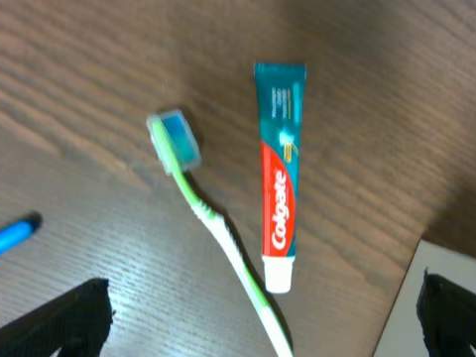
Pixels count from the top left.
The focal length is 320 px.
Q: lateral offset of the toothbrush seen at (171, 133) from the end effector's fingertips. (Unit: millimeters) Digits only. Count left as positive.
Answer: 52
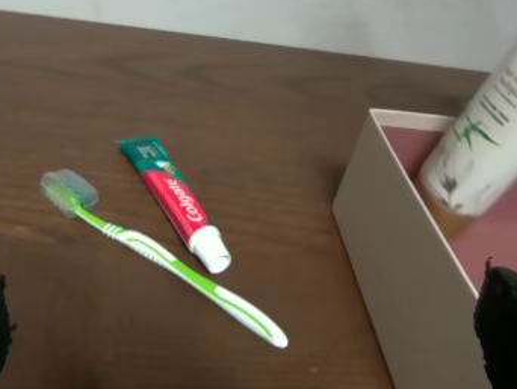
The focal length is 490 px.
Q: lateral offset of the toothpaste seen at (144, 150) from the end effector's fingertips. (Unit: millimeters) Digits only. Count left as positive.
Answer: 68
